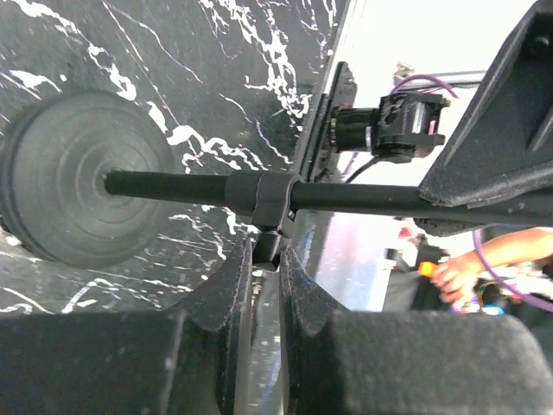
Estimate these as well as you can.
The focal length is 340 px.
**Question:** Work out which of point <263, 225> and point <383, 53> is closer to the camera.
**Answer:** point <263, 225>

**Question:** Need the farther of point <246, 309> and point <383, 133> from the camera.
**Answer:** point <383, 133>

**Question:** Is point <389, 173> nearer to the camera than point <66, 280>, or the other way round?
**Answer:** point <66, 280>

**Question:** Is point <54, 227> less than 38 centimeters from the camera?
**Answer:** Yes.

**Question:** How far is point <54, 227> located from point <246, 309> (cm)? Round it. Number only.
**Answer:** 15

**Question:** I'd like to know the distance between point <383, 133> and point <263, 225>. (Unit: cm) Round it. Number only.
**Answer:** 34

